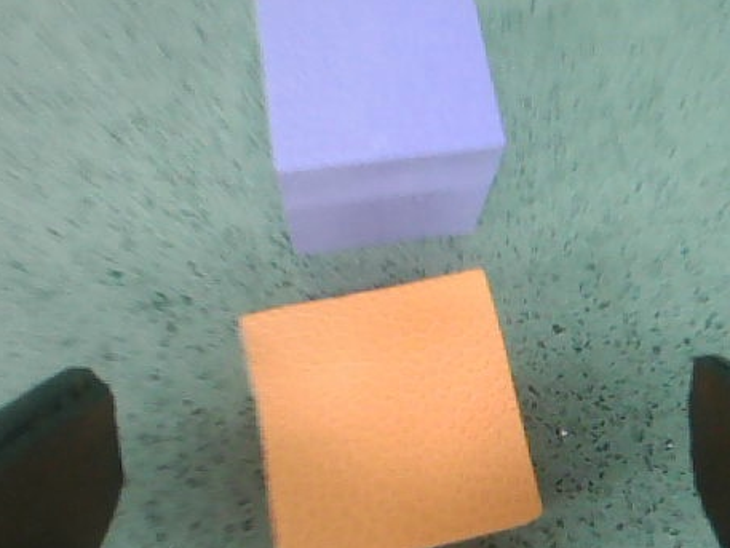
Q: The spot at 702,106 nearer to the lens than the spot at 432,489? Return JSON.
A: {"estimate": false}
Q: The spot at 542,171 nearer to the lens than the spot at 315,221? Return JSON.
A: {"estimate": false}
Q: The spot at 155,420 nearer to the lens than the spot at 294,481? Return JSON.
A: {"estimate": false}
Q: Give me the depth of the spot at 158,243. In mm, please. Return JSON.
A: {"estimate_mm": 254}
Q: From the spot at 294,481, how far is the spot at 315,221 in mm? Return JSON.
A: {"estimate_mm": 82}
